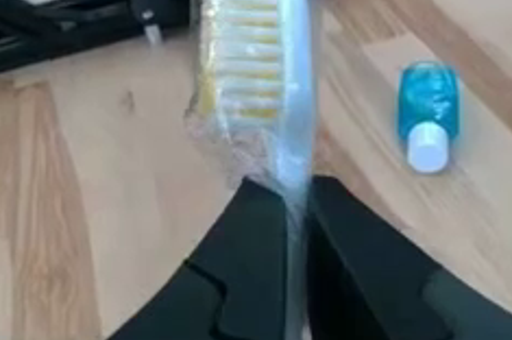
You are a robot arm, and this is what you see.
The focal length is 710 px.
Question: will need to grip the small teal bottle at x=430, y=101, how wide is it
A. 3.6cm B. 6.8cm C. 12.7cm
Answer: A.

Question: Work out how far the small teal bottle at x=430, y=101 is from the camera's viewpoint.
A. 88.1cm B. 177.6cm C. 358.1cm D. 43.7cm
Answer: D.

